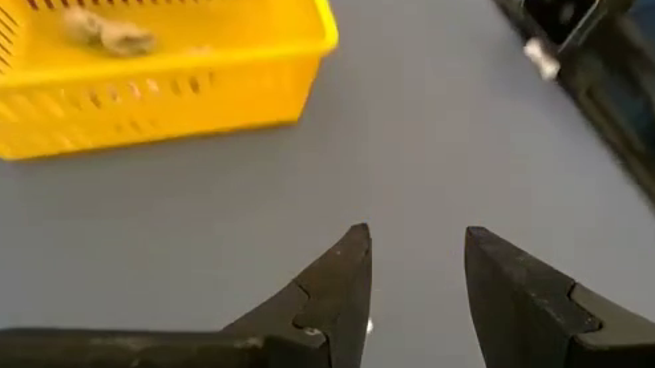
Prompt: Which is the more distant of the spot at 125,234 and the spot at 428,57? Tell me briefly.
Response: That's the spot at 428,57.

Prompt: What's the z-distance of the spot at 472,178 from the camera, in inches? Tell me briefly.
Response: I'd estimate 8.0 in.

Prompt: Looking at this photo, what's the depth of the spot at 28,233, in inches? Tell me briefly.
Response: I'd estimate 7.0 in.

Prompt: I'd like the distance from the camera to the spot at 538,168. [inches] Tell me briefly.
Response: It's 8.2 in away.

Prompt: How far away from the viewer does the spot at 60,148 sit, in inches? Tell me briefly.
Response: Depth: 7.4 in.

